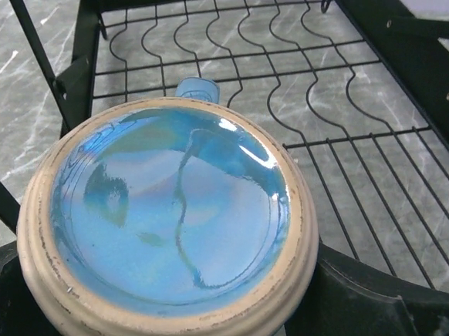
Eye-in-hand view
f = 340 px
Question: teleop check: sideways distance from claw to the rack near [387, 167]?
Answer: Right: 0.169 m.

Question: how far the mug near [167, 239] from gripper fingers
Answer: Around 0.064 m.

Question: would 0.3 m of forward travel leave the gripper short of the rack
Answer: No.

